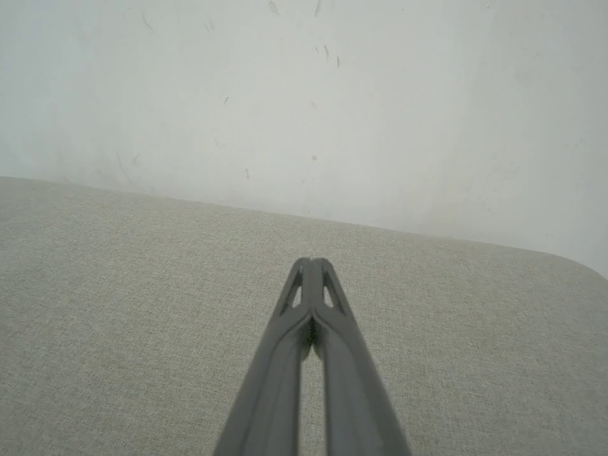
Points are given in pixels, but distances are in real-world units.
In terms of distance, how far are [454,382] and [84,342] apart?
0.959 ft

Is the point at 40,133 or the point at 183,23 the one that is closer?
the point at 183,23

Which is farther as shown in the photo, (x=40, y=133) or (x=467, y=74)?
(x=40, y=133)

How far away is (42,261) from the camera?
0.33m

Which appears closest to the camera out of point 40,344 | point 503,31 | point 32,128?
point 40,344

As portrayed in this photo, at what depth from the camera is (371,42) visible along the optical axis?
0.43 metres

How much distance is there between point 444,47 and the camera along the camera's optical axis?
42.1 centimetres

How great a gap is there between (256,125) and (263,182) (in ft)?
0.35

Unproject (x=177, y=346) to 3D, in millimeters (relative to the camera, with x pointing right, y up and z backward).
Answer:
(-101, -94, -250)

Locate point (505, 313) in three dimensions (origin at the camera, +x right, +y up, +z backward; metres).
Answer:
(0.207, -0.088, -0.312)

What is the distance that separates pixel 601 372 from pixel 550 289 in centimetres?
11.5

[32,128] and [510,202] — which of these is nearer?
[510,202]

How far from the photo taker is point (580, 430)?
8.42 inches

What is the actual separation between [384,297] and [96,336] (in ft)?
0.84

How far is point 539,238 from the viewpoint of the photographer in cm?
55.4

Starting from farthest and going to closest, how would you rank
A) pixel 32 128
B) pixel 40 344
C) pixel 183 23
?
pixel 32 128 > pixel 183 23 > pixel 40 344

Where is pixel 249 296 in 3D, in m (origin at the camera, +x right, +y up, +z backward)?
(-0.052, -0.065, -0.300)

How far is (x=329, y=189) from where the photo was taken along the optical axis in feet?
1.90

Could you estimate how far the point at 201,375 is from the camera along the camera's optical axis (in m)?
0.23

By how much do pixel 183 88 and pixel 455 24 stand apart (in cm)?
42.4

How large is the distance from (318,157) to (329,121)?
64mm

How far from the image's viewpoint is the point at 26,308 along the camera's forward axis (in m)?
0.27

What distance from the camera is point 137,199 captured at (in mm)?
473
